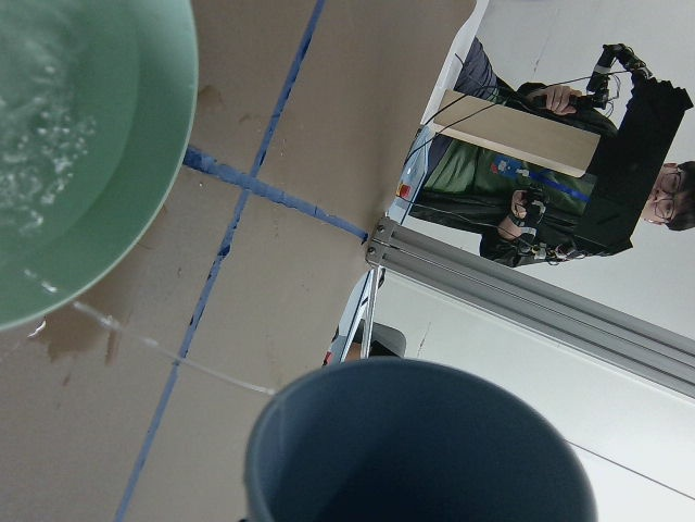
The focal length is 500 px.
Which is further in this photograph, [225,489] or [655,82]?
[655,82]

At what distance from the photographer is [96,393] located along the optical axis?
0.26 meters

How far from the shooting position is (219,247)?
0.32 metres

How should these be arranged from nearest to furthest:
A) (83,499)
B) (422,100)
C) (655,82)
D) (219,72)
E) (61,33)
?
(61,33) < (219,72) < (83,499) < (422,100) < (655,82)

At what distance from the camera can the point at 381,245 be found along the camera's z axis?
0.68 meters

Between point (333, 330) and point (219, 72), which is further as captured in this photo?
point (333, 330)

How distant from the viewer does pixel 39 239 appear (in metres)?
0.16

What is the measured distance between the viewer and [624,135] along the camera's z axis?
1.21m

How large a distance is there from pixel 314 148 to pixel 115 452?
0.833 ft

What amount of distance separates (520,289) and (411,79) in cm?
29.1

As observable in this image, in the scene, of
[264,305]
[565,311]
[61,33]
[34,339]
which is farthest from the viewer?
[565,311]

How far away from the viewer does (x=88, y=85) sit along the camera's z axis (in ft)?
0.55

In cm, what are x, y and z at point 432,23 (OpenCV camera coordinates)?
(9.6, -27.0, 57.5)

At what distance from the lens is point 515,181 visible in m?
1.60

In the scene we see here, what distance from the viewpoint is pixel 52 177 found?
0.551 feet

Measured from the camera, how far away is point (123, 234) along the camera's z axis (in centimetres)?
17.2

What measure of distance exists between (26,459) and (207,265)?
0.452ft

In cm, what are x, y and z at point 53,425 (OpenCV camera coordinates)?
(-14.1, 8.0, 24.0)

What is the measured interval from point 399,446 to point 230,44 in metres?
0.21

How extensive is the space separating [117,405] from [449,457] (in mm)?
202

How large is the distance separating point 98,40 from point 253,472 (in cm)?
14.3

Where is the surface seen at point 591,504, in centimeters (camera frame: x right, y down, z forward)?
(6.7, 6.8, 13.9)

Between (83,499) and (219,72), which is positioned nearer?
(219,72)
